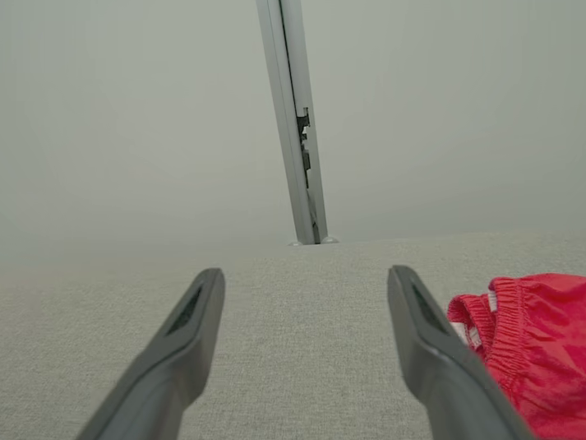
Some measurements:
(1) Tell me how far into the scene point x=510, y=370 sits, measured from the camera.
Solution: 23.0 centimeters
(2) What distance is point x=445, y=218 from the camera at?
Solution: 76.4 centimeters
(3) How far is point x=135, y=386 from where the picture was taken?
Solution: 7.1 centimeters
